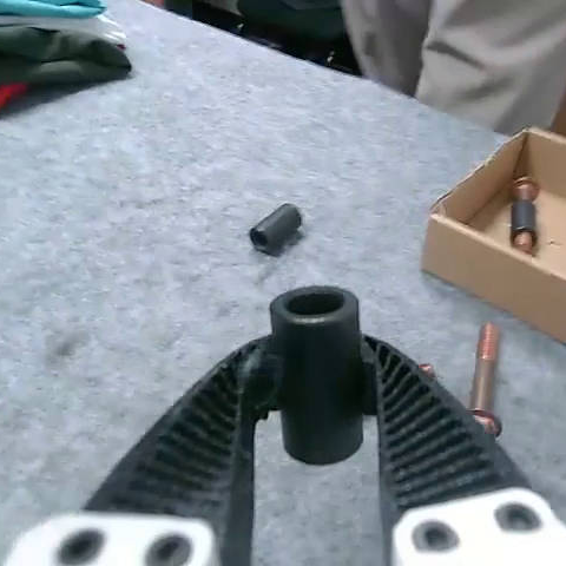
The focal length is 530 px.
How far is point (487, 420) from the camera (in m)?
0.23
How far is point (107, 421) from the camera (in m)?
0.23
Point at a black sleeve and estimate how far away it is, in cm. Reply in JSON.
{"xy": [316, 370], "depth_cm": 12.0}
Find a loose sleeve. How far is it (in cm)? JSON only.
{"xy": [275, 228], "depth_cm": 31.4}
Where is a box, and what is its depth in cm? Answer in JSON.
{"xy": [538, 296], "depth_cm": 28.1}
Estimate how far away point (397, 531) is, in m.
0.08
